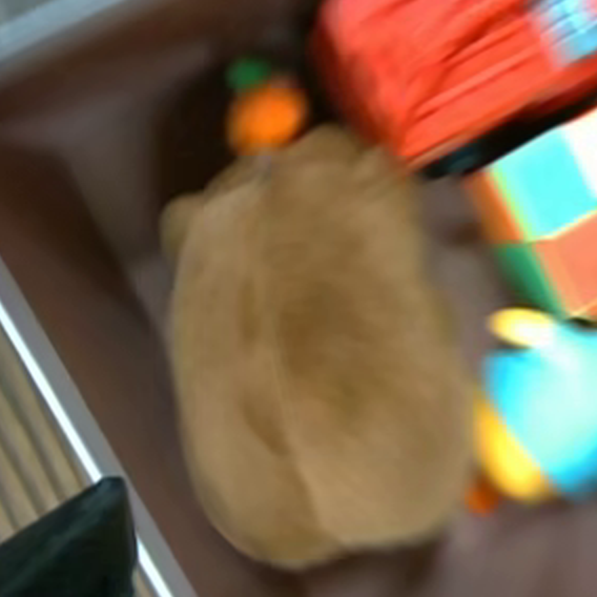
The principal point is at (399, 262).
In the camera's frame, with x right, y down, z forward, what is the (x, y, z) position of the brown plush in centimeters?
(-1.7, 2.8, 15.8)

